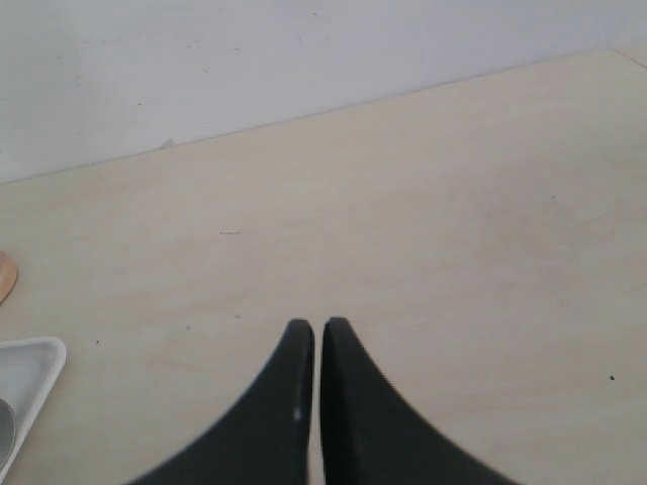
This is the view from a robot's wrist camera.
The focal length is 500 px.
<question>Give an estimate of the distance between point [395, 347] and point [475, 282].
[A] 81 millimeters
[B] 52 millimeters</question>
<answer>A</answer>
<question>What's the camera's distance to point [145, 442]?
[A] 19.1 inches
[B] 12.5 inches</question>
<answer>B</answer>
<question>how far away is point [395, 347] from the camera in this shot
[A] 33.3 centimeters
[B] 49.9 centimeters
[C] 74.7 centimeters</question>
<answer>A</answer>
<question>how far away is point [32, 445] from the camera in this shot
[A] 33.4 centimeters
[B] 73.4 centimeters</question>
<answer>A</answer>
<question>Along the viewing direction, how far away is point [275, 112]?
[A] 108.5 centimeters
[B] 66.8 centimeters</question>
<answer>B</answer>
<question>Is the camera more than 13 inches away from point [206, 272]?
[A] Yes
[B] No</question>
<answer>A</answer>
